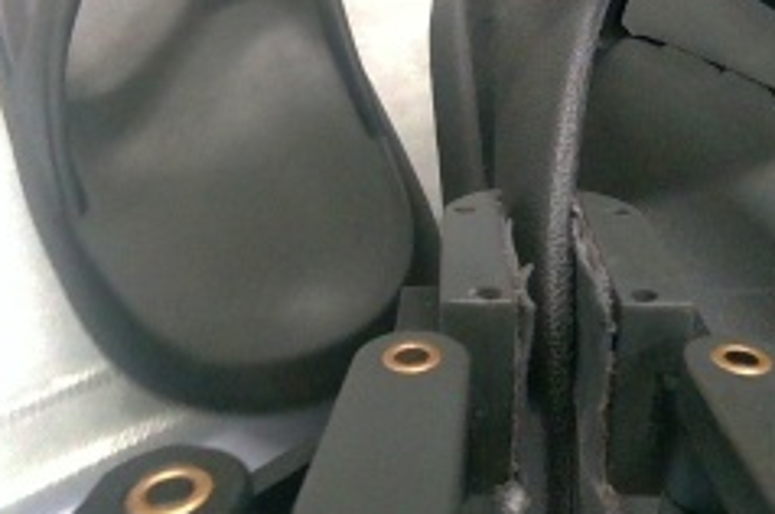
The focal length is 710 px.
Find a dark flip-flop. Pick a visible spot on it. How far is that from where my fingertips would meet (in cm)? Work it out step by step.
Where the fingertips would meet: pixel (551, 283), depth ≈ 11.2 cm
Dark flip-flop: pixel (226, 200), depth ≈ 18.2 cm
Forward = object depth - fingertip depth = 18.2 - 11.2 = 7.0 cm
Right of the fingertips ≈ -7.8 cm
Down from the fingertips ≈ -2.0 cm
Total distance = √(forward² + right² + down²) = √(7.0² + (-7.8)² + (-2.0)²) = 10.7 cm
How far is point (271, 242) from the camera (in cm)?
17.6
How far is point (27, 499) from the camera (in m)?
0.160
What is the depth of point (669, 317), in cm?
8.3
